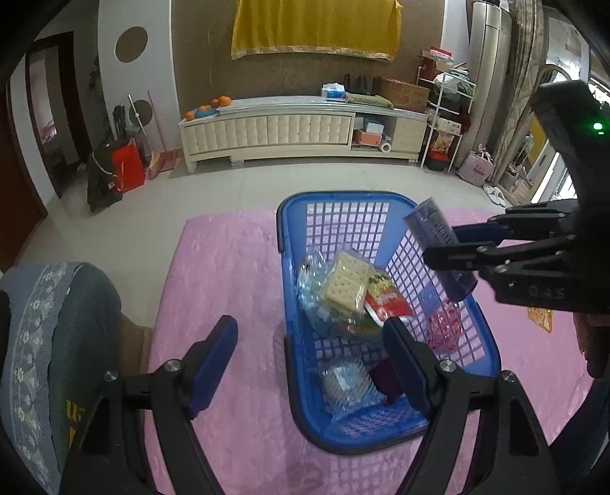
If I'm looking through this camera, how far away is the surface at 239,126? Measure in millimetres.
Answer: 1221
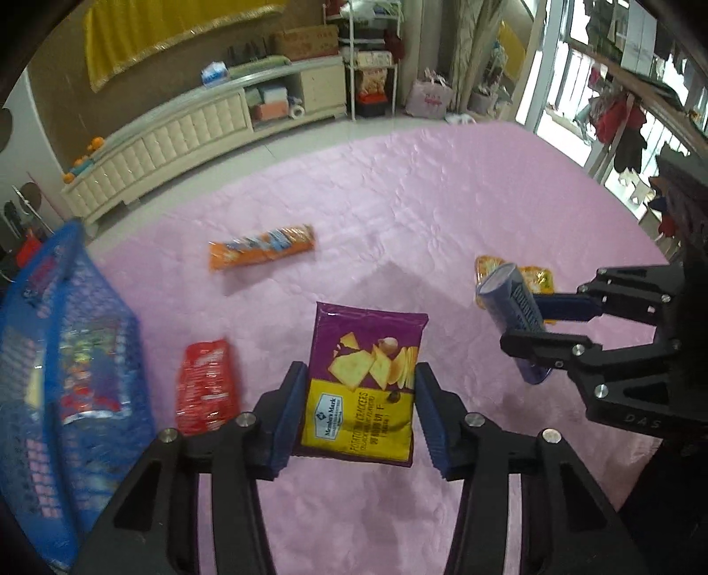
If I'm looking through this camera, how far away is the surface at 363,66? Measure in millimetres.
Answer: 1076
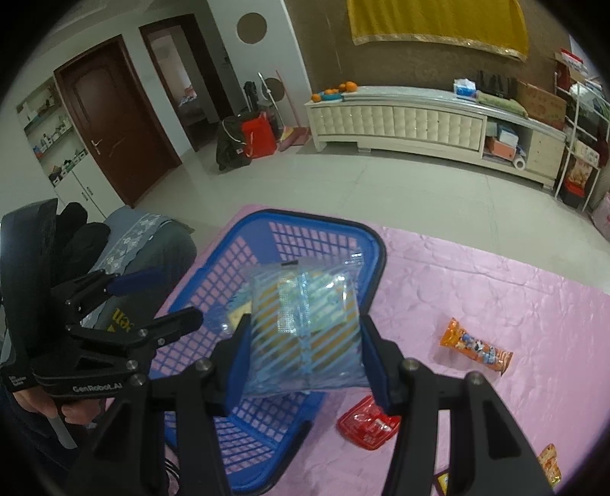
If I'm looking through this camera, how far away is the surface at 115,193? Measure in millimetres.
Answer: 1711
